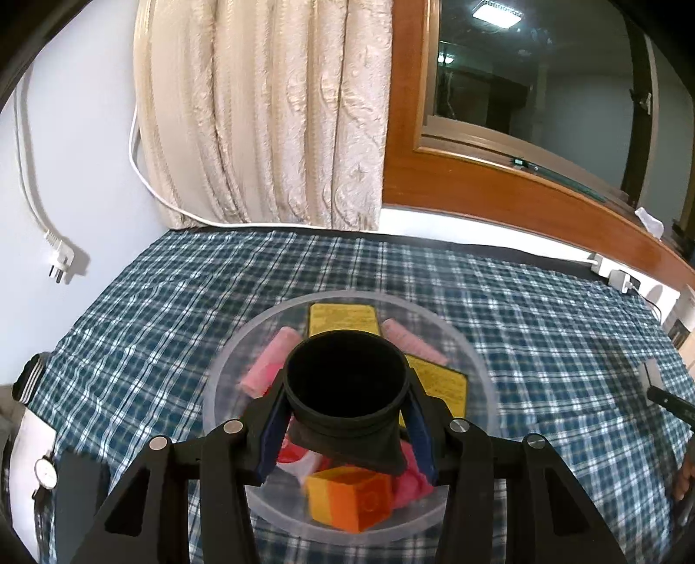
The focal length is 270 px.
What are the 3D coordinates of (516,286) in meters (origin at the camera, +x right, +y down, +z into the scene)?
(0.264, -0.030, 0.364)

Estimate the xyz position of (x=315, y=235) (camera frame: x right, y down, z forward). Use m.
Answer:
(-0.059, -0.118, 0.441)

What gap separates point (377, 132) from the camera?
331mm

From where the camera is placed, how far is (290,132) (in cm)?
32.1

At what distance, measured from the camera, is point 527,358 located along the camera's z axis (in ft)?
0.823

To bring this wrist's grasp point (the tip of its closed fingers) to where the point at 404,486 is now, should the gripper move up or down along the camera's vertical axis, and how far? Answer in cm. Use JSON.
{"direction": "down", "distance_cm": 7.7}

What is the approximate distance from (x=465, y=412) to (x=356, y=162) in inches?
14.27

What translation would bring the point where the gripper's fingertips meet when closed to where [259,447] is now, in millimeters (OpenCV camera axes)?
(-26, 6, -65)

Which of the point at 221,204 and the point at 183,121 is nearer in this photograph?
the point at 183,121

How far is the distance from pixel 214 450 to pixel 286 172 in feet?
1.325

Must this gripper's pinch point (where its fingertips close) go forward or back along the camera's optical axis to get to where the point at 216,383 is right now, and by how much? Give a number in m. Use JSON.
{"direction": "forward", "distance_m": 0.050}

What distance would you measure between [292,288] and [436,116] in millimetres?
450

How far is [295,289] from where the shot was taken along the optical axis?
0.326 m

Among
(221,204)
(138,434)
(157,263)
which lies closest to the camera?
(138,434)

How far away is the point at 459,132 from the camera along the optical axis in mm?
414

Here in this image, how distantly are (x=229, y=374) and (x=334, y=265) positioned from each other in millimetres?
218

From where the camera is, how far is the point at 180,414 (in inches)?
7.20

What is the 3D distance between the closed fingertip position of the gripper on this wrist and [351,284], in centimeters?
21.7

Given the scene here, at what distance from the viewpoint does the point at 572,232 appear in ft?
1.310

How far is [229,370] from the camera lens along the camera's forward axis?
200 millimetres

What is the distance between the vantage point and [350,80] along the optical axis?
10.62 inches

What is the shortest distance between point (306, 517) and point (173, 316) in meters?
0.267

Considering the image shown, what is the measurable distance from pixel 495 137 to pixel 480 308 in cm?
38.7

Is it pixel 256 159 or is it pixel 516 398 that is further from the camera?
pixel 256 159

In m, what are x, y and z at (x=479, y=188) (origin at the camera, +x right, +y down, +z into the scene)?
(0.222, -0.199, 0.389)

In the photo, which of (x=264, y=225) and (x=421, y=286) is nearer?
(x=421, y=286)

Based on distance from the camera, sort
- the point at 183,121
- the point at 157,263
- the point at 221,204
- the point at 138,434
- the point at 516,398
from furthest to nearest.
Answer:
the point at 221,204
the point at 157,263
the point at 183,121
the point at 516,398
the point at 138,434
